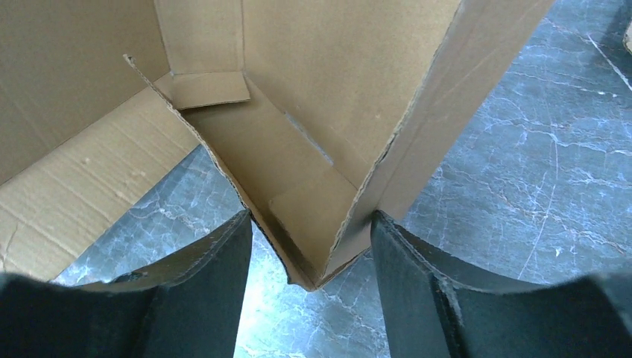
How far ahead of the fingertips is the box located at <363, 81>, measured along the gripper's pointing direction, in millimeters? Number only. 57
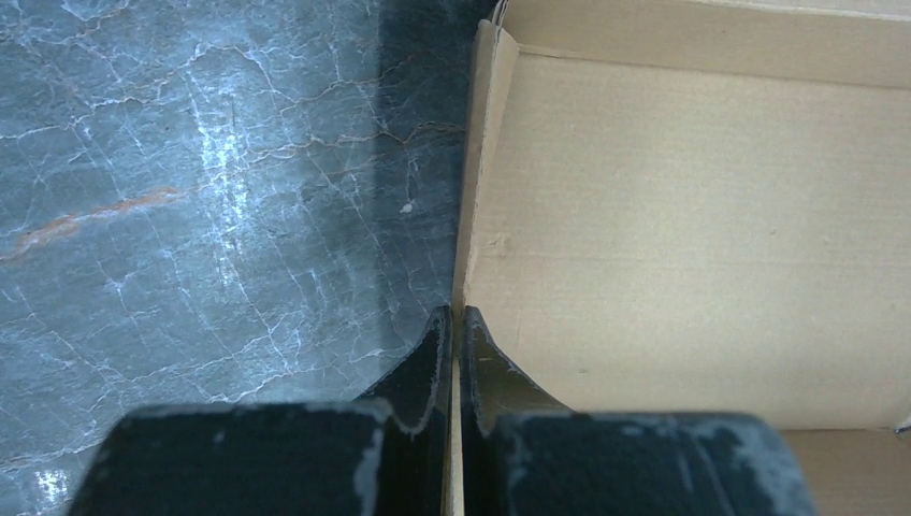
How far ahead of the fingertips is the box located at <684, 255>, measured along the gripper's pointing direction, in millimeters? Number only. 57
